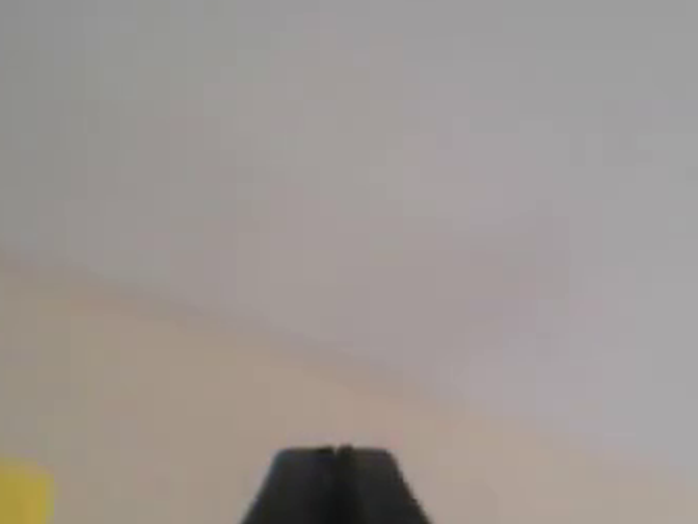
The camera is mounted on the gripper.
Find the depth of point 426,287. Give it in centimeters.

64.9 centimeters

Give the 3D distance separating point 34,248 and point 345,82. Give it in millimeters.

212 millimeters

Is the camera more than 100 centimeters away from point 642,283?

no

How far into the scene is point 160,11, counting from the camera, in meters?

0.521 meters

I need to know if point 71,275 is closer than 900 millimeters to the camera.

yes

